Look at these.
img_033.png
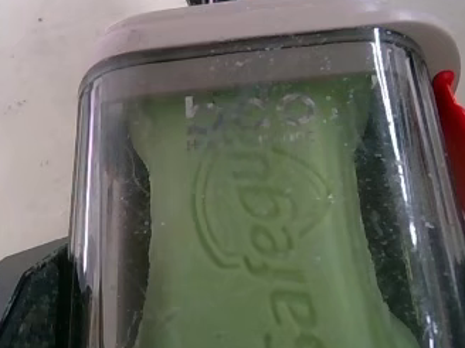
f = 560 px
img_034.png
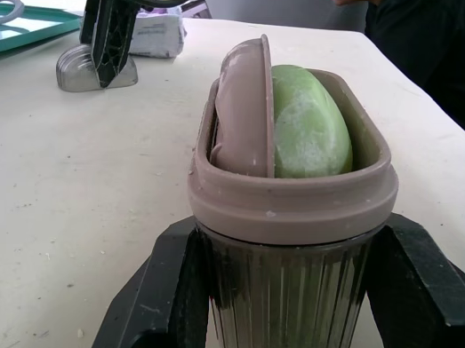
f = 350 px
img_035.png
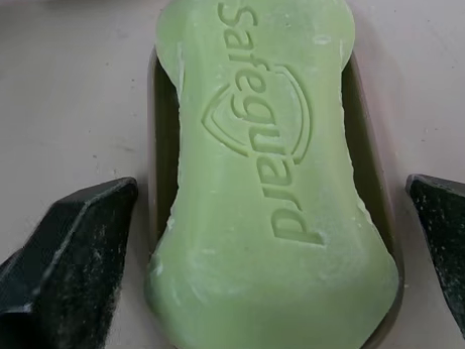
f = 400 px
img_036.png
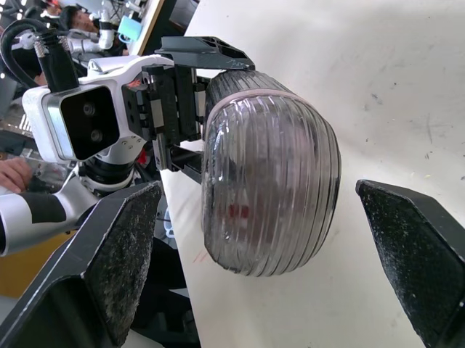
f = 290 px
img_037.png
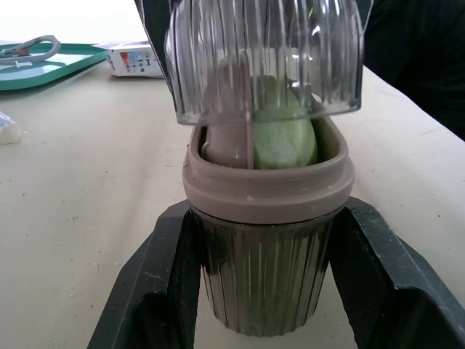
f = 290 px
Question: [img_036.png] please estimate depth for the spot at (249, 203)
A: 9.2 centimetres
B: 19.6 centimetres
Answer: A

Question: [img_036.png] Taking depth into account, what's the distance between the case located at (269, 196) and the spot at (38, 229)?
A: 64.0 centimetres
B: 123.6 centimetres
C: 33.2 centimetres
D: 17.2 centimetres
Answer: C

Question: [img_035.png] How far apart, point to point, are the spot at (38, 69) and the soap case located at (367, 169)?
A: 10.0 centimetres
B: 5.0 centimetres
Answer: A

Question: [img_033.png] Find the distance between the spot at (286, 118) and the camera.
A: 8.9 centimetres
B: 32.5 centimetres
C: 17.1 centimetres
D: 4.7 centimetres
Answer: A

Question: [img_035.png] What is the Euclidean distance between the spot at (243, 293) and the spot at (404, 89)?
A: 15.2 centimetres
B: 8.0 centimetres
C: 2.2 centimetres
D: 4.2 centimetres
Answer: B

